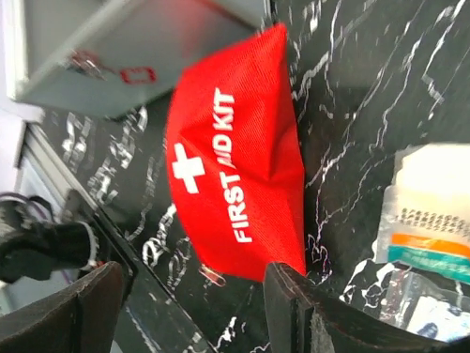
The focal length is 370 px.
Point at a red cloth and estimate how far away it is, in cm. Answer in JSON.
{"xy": [234, 160], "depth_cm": 24.9}
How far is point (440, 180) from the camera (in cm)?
20.2
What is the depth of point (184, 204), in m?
0.284
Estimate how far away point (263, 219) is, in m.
0.244
